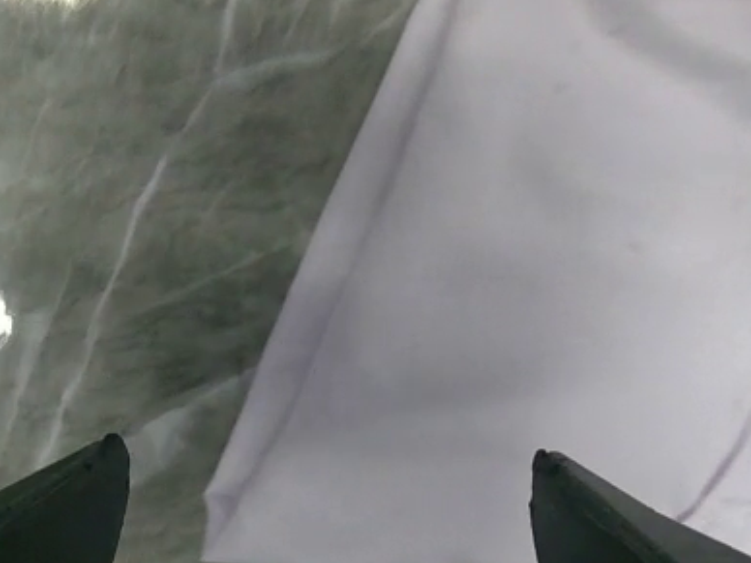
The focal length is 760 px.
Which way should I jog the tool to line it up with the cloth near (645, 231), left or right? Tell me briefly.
Hmm, right.

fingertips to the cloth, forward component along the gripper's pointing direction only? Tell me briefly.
Still 7.7 centimetres.

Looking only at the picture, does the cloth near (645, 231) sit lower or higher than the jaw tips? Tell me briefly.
In the picture, the cloth near (645, 231) appears higher than the jaw tips.

